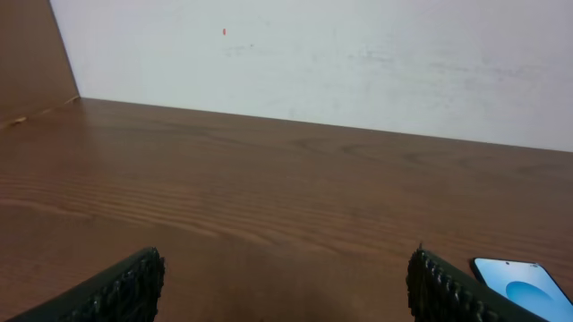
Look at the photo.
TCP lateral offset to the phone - right: 0.237 m
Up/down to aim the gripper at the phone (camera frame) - down
